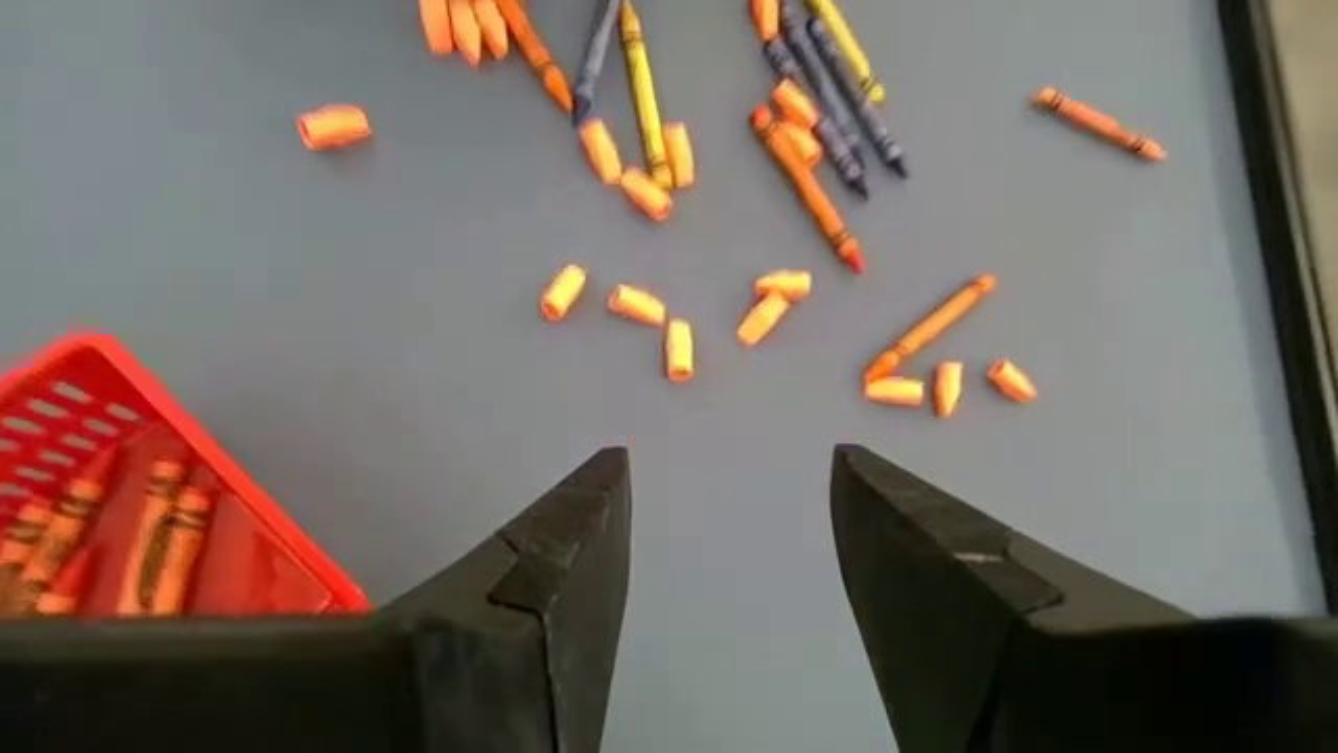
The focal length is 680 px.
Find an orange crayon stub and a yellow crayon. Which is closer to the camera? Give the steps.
Orange crayon stub: at (331, 126), depth ≈ 25.9 cm
Yellow crayon: at (634, 42), depth ≈ 30.6 cm
Compare the depths: 25.9 < 30.6
Closer to the camera: orange crayon stub
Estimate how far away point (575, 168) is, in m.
0.294
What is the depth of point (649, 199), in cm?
29.2
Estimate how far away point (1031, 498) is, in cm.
33.1
